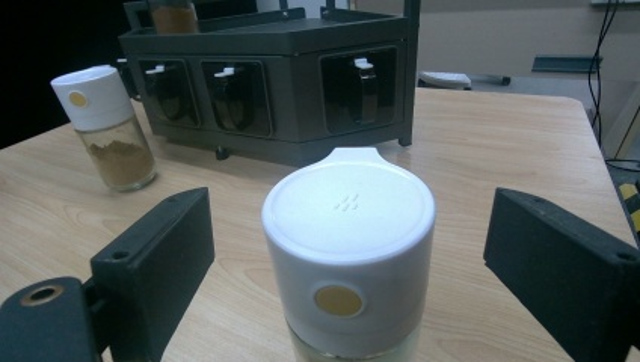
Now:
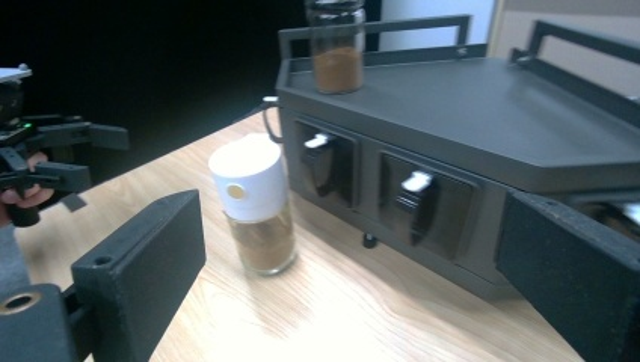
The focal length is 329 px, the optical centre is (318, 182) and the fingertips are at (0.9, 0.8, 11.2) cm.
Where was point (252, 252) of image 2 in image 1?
[109, 165]
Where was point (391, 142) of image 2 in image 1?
[206, 53]
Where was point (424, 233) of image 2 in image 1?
[248, 124]
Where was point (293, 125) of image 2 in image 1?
[138, 64]
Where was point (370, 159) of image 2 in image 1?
[197, 73]
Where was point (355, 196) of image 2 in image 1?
[198, 114]
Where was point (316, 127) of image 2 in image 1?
[154, 60]
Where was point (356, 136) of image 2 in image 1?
[184, 57]
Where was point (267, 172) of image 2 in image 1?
[106, 80]
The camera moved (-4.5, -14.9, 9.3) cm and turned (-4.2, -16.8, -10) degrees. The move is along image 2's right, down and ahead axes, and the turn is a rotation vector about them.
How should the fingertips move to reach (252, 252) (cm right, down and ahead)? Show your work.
In image 1: (109, 165)
Lens distortion: small
Corrected for the turn = (109, 165) rotated by (4.2, 16.8, 10) degrees = (231, 120)
Disparity in y = 120 − 252 = -132 px
Pixels from centre = 120 − 182 = -62 px
Depth = (focal length × move down − pixels from centre × move ahead) / disparity = (329 × (-14.9) − (-62) × 9.3) / (-132) = (-4902.1 − (-576.6)) / (-132) = -4325.5 / (-132) = 32.8 cm
Right of the camera = (x − centre x) × depth / focal length = (252 − 318) × 32.8 / 329 = -6.6 cm
Down from the camera = (y − centre y) × depth / focal length = (252 − 182) × 32.8 / 329 = 7.0 cm
Offset = (right, down, depth) − fingertips = (-6.6, 7.0, 32.8) − (0.9, 0.8, 11.2) = (-7.5, 6.2, 21.6) cm
Between the fingers? no
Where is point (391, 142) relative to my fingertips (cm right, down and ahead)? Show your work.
In image 1: (206, 53)
Lens distortion: small
Corrected for the turn = (206, 53) rotated by (4.2, 16.8, 10) degrees = (330, 22)
Disparity in y = 22 − 142 = -120 px
Pixels from centre = 22 − 182 = -160 px
Depth = (focal length × move down − pixels from centre × move ahead) / disparity = (329 × (-14.9) − (-160) × 9.3) / (-120) = (-4902.1 − (-1488)) / (-120) = -3414.1 / (-120) = 28.5 cm
Right of the camera = (x − centre x) × depth / focal length = (391 − 318) × 28.5 / 329 = 6.3 cm
Down from the camera = (y − centre y) × depth / focal length = (142 − 182) × 28.5 / 329 = -3.5 cm
Offset = (right, down, depth) − fingertips = (6.3, -3.5, 28.5) − (0.9, 0.8, 11.2) = (5.4, -4.3, 17.3) cm
Between the fingers? no
